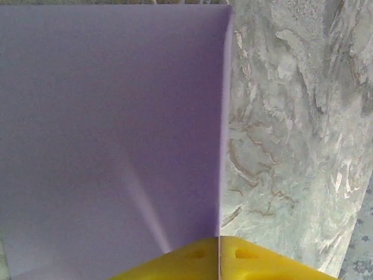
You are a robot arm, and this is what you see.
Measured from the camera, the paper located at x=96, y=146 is 4.0 inches away.
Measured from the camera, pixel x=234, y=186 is 7.2 inches away.
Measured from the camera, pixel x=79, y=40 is 3.5 inches away.
